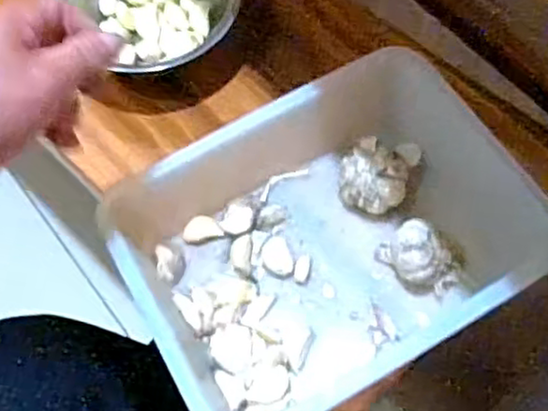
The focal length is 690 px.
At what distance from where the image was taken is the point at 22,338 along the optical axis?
0.470 m

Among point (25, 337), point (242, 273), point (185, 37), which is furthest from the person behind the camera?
point (185, 37)

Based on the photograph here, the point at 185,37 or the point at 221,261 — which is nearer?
the point at 221,261

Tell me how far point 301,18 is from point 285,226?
0.228 meters

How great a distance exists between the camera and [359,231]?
1.757 ft

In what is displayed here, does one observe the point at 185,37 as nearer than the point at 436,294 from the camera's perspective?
No

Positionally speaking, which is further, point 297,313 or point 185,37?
point 185,37

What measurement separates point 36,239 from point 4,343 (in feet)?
2.367

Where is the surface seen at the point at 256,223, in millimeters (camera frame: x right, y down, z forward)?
(-14, 14, 537)

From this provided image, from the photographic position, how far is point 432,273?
49.2 cm

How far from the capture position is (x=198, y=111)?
60.9 cm

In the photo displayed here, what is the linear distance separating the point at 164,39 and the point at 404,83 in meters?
0.230

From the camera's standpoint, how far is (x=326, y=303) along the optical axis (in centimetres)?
51.2

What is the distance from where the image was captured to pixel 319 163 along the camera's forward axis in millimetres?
564

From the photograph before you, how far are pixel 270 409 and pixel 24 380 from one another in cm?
16.6

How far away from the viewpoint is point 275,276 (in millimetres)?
522

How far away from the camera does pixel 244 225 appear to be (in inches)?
21.08

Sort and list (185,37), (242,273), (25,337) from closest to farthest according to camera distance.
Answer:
(25,337), (242,273), (185,37)

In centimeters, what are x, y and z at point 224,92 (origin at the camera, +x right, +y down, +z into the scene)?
(-4.4, -10.1, 61.5)

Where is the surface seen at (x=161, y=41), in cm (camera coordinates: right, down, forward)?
(-10.3, -15.0, 62.8)

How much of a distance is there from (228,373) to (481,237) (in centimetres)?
21.3

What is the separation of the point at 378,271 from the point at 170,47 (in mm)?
280

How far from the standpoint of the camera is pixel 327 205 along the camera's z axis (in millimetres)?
547
